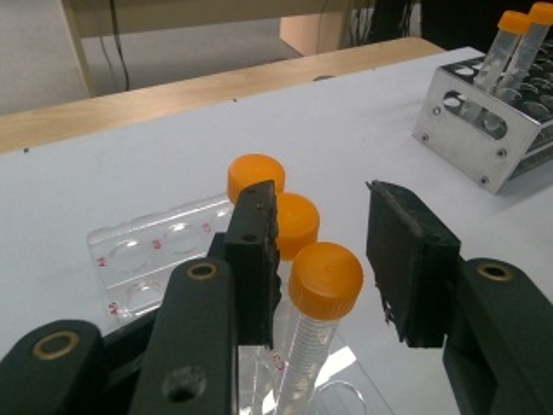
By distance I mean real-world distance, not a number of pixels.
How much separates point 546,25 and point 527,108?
7.2 centimetres

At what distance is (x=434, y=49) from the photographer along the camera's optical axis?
1.968 ft

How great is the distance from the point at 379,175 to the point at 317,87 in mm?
161

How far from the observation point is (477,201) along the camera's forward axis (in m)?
0.31

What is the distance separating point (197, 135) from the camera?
35.4cm

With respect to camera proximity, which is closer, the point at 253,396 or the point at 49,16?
the point at 253,396

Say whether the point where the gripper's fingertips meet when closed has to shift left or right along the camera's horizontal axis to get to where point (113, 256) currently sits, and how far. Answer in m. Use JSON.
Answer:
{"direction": "left", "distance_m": 0.084}

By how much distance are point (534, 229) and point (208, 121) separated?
11.91 inches

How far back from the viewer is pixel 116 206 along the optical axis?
28.3 cm

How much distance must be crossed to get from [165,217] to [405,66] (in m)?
0.43

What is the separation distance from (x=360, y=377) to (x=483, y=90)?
0.27 meters

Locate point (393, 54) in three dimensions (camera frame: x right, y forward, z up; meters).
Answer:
(0.179, 0.569, 0.235)

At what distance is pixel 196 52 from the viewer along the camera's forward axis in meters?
2.08

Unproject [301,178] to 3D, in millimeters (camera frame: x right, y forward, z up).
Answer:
(22, 320, 24)

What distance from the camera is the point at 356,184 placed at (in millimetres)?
320

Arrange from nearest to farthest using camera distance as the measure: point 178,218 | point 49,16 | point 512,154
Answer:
point 178,218
point 512,154
point 49,16

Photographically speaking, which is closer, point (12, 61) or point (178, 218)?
point (178, 218)

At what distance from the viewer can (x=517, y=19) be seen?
27.5cm

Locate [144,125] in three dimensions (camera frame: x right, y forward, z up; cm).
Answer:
(-12.6, 35.9, 7.8)

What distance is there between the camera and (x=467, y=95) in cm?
31.3

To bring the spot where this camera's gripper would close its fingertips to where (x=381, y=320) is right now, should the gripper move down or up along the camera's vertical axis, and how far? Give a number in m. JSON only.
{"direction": "down", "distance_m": 0.068}

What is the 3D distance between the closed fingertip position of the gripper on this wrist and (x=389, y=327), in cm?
14.7

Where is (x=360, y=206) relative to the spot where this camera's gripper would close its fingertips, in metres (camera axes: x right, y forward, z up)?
(0.055, 0.189, 0.003)

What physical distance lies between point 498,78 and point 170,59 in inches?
76.87

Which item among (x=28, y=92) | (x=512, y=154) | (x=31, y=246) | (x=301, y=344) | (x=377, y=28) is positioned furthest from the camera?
(x=28, y=92)

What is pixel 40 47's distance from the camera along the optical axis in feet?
6.57

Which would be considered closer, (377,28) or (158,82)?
(377,28)
